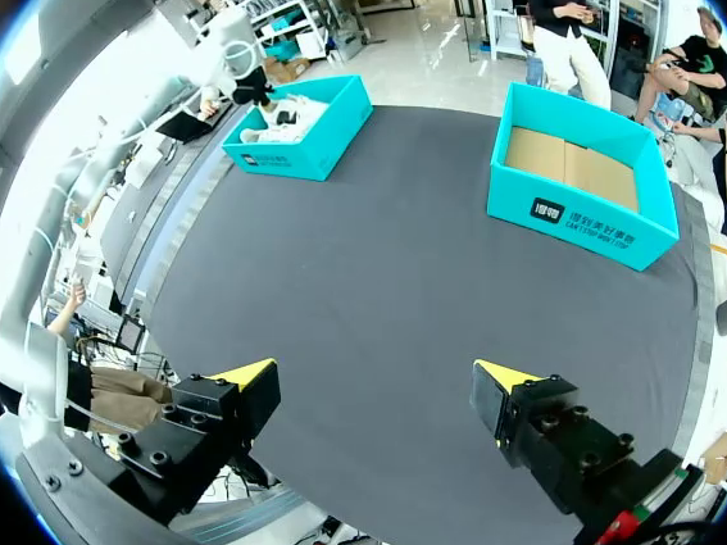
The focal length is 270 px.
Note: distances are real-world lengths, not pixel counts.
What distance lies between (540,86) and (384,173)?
2.028 m

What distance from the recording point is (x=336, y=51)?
97.93 inches

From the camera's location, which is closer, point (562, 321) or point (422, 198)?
point (562, 321)

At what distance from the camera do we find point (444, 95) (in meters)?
1.809

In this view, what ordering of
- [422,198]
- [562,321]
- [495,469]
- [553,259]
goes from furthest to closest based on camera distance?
[422,198] → [553,259] → [562,321] → [495,469]

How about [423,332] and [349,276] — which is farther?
[349,276]

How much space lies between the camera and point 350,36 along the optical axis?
7.921ft

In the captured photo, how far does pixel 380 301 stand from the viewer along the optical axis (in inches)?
19.10

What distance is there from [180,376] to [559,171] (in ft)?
3.588

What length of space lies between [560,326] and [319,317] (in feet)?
1.452

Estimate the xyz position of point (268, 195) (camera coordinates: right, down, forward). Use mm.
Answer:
(-271, -216, 710)

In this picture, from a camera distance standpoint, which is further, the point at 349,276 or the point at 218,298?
the point at 218,298

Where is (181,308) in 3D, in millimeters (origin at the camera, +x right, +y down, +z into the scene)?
(-556, 111, 681)

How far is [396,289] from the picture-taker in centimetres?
48.4

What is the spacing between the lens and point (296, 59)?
280.1cm

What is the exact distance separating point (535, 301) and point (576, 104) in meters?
0.451

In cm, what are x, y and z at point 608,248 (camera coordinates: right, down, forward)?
(44.3, -4.2, 33.7)

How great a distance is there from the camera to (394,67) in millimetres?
2203

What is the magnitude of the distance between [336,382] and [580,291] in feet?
1.538

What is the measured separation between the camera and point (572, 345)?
33.8cm

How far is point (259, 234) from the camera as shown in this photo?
0.661 m

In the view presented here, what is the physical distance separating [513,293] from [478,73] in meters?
2.460

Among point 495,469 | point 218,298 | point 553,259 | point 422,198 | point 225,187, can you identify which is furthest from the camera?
point 225,187
